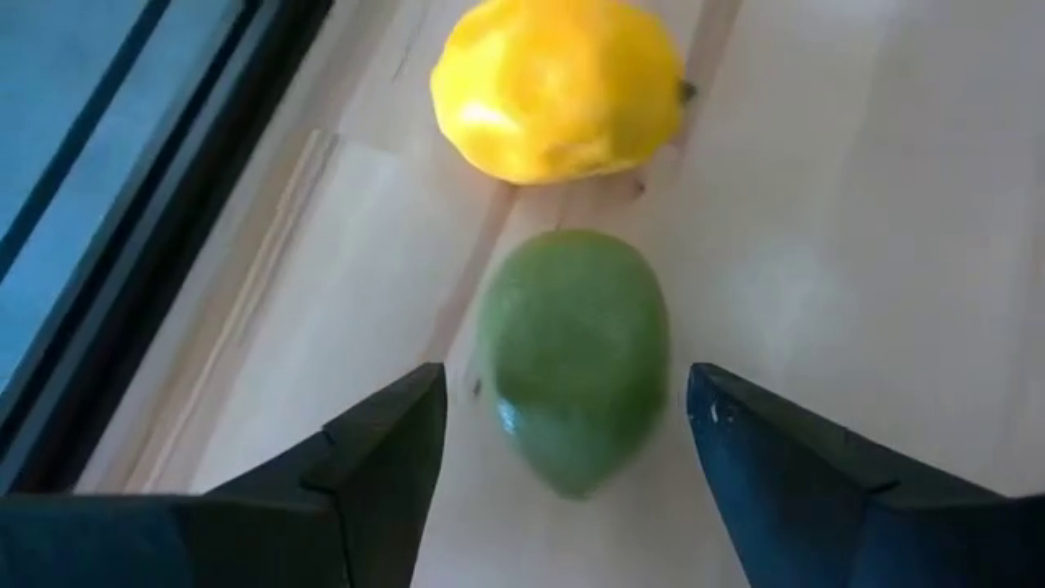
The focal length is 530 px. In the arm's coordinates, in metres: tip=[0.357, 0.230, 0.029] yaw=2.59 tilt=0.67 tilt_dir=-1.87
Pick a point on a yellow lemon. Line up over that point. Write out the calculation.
Yellow lemon: pixel (560, 90)
Where the gripper would land: (574, 390)
Gap right in the picture ~ 0.000 m
Gap up in the picture ~ 0.067 m
Picture right, in the arm's axes = (cos(yaw), sin(yaw)) = (cos(2.59), sin(2.59)) = (-0.852, 0.524)
Picture up, in the arm's axes = (-sin(yaw), cos(yaw)) = (-0.524, -0.852)
Move = gap right * picture right + gap up * picture up = 0.000 * (-0.852, 0.524) + 0.067 * (-0.524, -0.852) = (-0.035, -0.057) m
New position = tip + move = (0.357, 0.230) + (-0.035, -0.057) = (0.322, 0.173) m
Distance to move = sqrt((-0.035)**2 + (-0.057)**2) = 0.067 m
Already lined up (within 0.02 m)? 0.067 >= 0.02, so no
